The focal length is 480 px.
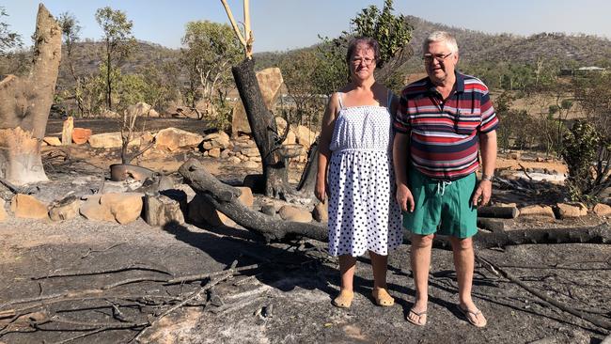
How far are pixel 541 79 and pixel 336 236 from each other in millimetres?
27926

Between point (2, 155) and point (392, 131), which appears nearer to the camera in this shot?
point (392, 131)

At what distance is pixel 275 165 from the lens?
606 cm

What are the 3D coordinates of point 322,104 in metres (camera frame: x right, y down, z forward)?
(0.53, -2.05, 14.55)

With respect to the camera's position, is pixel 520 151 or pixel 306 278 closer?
pixel 306 278

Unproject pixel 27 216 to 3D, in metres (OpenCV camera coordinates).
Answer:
(-2.92, 0.47, 5.02)

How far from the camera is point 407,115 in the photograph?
2492 millimetres

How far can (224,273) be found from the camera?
3.38 meters

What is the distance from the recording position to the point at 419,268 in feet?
8.97

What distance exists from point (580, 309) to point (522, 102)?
2554 cm

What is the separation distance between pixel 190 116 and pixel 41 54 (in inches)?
455

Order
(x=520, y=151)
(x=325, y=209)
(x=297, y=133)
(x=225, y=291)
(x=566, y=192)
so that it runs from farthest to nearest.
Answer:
(x=520, y=151), (x=297, y=133), (x=566, y=192), (x=325, y=209), (x=225, y=291)

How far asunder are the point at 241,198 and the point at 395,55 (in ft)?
8.92

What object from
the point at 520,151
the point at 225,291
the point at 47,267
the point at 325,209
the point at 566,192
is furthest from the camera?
the point at 520,151

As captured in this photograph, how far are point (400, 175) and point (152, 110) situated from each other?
16.1m

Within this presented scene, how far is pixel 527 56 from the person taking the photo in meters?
46.8

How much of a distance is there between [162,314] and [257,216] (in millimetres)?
1472

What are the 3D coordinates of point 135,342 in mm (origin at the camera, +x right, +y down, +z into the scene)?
(-939, 944, 2641)

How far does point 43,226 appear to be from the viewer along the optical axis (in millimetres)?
4836

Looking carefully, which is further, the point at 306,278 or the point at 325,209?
the point at 325,209

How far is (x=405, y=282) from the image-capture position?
133 inches

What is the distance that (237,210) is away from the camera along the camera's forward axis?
429cm

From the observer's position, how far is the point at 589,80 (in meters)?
16.1
